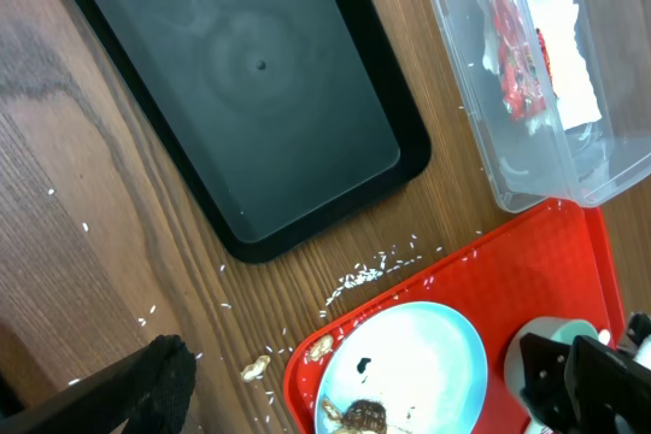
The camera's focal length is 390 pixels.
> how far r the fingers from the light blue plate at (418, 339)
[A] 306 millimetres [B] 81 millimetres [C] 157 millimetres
A
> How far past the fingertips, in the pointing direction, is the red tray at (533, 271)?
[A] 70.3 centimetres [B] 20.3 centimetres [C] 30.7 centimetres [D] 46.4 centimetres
C
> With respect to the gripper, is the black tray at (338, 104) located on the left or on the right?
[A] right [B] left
B
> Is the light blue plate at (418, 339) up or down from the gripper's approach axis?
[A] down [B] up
A
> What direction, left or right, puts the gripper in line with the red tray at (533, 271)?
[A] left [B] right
B
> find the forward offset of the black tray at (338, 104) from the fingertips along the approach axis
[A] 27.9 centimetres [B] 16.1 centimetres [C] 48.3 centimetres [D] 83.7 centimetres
A
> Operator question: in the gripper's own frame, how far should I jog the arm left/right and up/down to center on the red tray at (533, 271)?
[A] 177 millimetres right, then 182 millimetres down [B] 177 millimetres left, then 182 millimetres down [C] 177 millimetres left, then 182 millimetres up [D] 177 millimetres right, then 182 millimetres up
A
